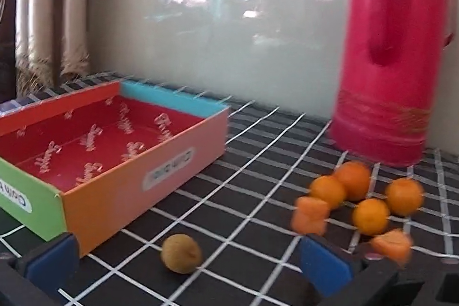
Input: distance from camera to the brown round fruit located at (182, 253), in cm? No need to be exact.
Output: Approximately 22 centimetres.
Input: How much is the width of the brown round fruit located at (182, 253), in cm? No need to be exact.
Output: My estimate is 3 centimetres.
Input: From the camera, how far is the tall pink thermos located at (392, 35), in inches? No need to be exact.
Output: Depth: 13 inches.
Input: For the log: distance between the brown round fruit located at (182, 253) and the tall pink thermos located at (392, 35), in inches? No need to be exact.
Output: They're about 13 inches apart.
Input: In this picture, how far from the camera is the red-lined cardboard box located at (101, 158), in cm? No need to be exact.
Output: Its depth is about 37 centimetres.
